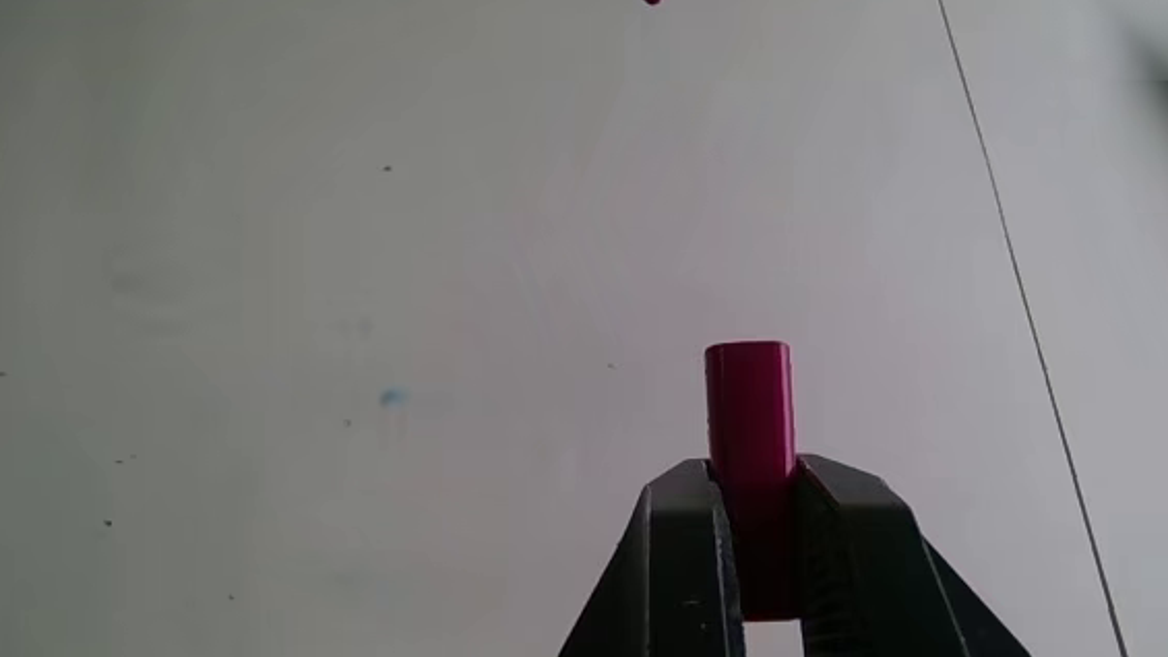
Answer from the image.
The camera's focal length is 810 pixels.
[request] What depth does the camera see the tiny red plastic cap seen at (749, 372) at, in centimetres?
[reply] approx. 9.5 cm
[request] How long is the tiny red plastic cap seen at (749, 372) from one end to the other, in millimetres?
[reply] approx. 32 mm
